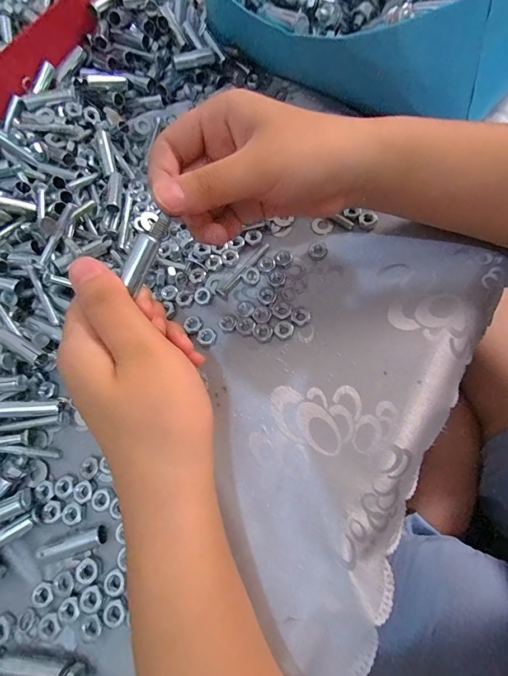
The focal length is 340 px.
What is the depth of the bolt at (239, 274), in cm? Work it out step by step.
Endpoints: (266, 243), (220, 297)
Physical size ≈ 5.4 cm
Size in pixels = √((266 - 220)² + (297 - 243)²) = 71 px
Distance from the camera = focal length · physical size / size in pixels = 340 · 5.4 / 71 = 25.9 cm
